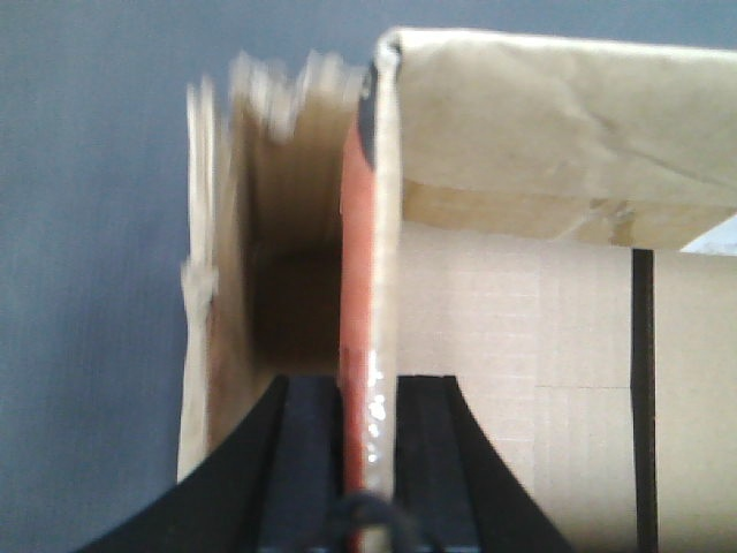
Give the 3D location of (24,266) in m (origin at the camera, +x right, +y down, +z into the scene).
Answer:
(-0.218, 0.010, 0.379)

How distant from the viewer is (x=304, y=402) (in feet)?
0.319

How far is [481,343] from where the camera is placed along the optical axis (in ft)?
0.901

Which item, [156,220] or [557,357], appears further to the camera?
[156,220]

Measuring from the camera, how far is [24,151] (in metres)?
0.409

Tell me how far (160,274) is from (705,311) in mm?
327

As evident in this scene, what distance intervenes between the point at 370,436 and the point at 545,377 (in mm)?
217

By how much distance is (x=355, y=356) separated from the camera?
9.9 cm

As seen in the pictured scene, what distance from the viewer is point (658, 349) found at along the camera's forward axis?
289 millimetres

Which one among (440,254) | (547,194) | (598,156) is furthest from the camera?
(440,254)

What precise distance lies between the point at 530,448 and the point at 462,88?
19.9 centimetres

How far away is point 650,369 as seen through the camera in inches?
11.33

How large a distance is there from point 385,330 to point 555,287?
21.1 centimetres

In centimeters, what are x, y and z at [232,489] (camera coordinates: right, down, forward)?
(-1.6, 3.1, 7.4)

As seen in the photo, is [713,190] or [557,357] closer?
[713,190]

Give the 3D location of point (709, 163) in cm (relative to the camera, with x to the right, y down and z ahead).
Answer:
(10.4, -2.6, 16.7)

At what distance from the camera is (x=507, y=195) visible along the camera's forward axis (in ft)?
0.673

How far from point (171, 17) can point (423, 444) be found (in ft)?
1.528

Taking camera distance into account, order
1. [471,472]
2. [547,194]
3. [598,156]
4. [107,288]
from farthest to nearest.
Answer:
[107,288] > [547,194] > [598,156] > [471,472]

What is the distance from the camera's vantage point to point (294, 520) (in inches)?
2.96

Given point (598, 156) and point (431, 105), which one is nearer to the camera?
point (431, 105)

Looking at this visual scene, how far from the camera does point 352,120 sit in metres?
0.132

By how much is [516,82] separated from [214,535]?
4.32 inches
